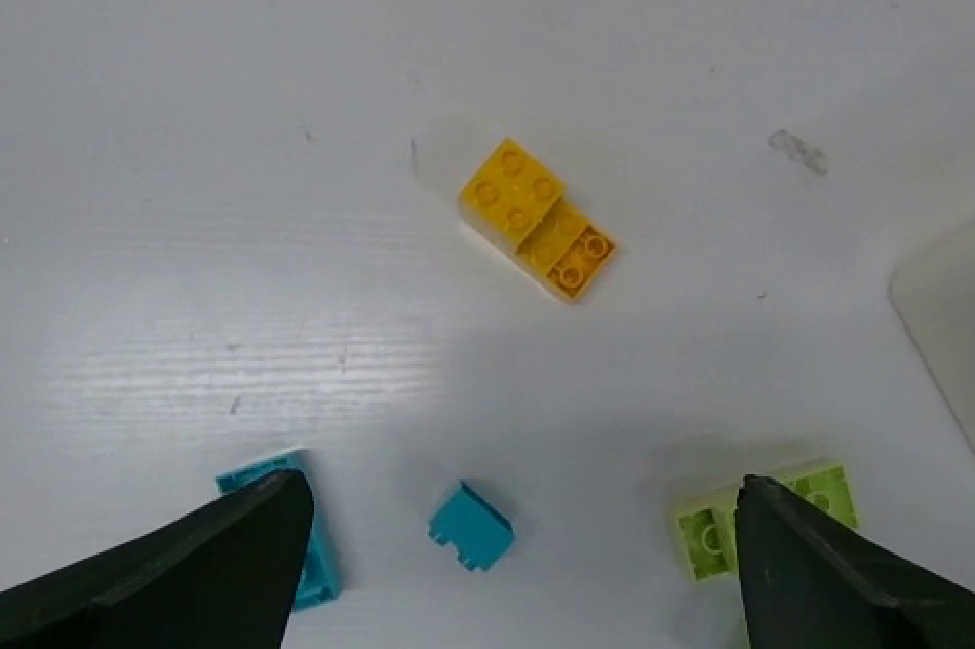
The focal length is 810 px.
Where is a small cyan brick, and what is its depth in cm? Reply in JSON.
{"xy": [471, 528], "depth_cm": 32.7}
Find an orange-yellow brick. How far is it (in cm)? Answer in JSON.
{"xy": [538, 218], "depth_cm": 31.7}
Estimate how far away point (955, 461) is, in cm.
38.0
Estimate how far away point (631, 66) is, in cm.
35.9
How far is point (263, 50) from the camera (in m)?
0.343
